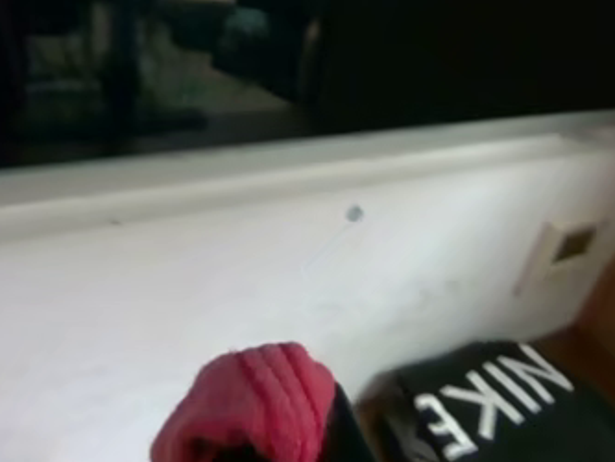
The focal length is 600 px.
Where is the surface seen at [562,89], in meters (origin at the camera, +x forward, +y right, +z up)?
(0.737, 0.316, 0.176)

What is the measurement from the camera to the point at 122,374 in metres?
0.569

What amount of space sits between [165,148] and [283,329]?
0.243 meters

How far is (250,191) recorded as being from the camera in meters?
0.527

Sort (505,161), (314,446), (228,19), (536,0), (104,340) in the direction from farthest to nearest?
(505,161), (536,0), (104,340), (228,19), (314,446)

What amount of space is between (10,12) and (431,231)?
18.47 inches

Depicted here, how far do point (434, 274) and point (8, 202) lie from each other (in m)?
0.489

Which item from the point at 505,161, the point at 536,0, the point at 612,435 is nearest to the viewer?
the point at 536,0

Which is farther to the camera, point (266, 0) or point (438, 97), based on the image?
point (438, 97)

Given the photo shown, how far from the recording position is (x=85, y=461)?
2.030 feet

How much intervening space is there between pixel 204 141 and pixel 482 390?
1.644ft

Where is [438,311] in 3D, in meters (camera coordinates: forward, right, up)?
(0.797, 0.172, -0.105)

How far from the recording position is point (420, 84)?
24.28 inches

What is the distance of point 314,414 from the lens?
0.080 metres

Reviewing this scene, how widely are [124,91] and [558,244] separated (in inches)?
24.35

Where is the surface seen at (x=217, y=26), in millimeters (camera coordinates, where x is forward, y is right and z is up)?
(475, -73, 165)

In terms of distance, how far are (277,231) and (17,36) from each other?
268 millimetres

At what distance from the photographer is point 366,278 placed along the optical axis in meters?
0.671

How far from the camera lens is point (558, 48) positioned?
69.0 cm

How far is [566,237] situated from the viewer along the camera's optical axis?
2.719 ft

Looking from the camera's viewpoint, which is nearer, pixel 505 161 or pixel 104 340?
pixel 104 340

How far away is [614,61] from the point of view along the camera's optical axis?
0.756m

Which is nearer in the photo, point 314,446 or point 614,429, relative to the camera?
point 314,446
